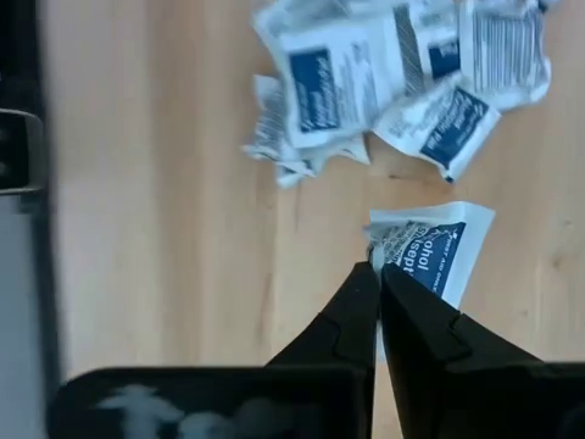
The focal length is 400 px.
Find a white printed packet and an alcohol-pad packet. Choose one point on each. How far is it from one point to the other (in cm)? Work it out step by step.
White printed packet: at (438, 123), depth ≈ 18.3 cm
Alcohol-pad packet: at (367, 59), depth ≈ 18.4 cm
Offset across the image ≈ 4.4 cm
Depth offset = 18.4 − 18.3 = 0.1 cm
Straight-line distance = √(offset across the image² + depth offset²) = √(4.4² + 0.1²) = 4.4 cm
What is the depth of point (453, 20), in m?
0.17
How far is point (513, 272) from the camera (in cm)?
21.2
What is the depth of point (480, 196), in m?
0.20
